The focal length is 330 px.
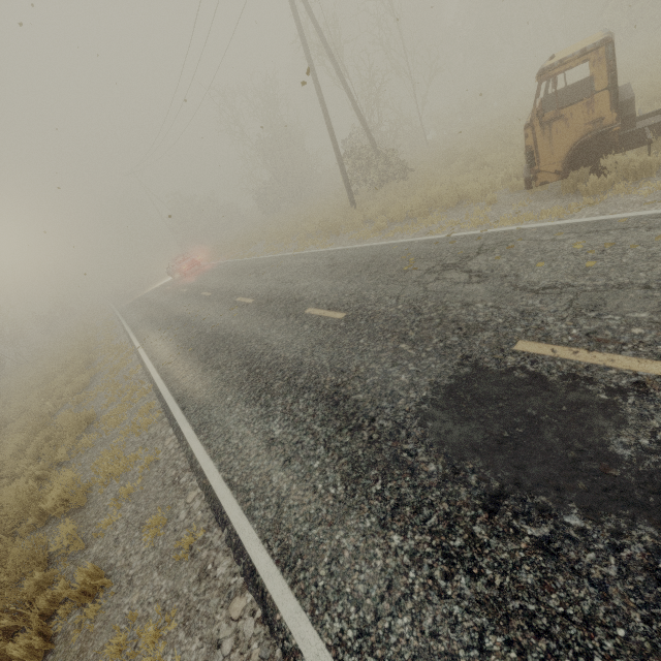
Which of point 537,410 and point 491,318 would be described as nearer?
point 537,410

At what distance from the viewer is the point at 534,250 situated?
18.7ft

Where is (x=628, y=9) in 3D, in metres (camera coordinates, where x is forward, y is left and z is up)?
(18.48, -16.66, 17.94)

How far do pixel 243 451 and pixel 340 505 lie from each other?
2028 mm

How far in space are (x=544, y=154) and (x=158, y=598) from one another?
10.2 metres

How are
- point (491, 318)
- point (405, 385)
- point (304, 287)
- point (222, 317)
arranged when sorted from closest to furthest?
point (405, 385), point (491, 318), point (304, 287), point (222, 317)

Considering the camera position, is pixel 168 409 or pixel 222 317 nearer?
pixel 168 409

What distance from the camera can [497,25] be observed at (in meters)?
30.7

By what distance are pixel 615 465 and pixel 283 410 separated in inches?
156

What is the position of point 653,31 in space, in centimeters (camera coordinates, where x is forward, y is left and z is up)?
(1827, -1784, 1652)

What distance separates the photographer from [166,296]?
20.5 meters

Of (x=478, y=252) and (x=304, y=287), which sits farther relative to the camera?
(x=304, y=287)

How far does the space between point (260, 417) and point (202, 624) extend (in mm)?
2560

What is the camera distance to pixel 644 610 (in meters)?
1.93

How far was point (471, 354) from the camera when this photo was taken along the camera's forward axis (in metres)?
4.24

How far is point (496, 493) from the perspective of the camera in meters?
2.80

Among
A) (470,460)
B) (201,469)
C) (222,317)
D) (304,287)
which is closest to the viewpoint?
(470,460)

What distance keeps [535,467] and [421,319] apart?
9.66 ft

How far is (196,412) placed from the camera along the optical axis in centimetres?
659

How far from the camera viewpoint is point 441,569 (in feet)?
8.42
